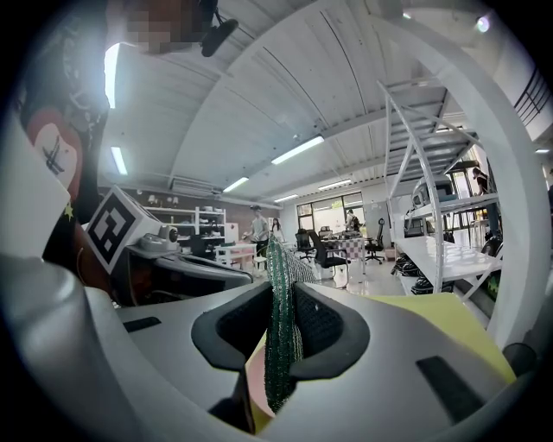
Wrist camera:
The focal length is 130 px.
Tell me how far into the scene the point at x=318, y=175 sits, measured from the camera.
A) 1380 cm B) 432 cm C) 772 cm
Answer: B
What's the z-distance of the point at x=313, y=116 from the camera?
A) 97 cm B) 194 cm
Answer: B
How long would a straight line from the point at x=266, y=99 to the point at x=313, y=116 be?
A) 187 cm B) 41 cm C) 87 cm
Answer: C
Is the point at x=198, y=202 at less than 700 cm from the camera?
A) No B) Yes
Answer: B
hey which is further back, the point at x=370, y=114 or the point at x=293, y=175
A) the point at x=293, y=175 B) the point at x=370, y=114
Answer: A
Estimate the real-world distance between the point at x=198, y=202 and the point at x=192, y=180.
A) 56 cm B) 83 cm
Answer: B
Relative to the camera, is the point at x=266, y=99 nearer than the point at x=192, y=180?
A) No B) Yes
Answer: B
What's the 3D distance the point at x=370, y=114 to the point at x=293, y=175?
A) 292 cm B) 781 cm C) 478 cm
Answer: A
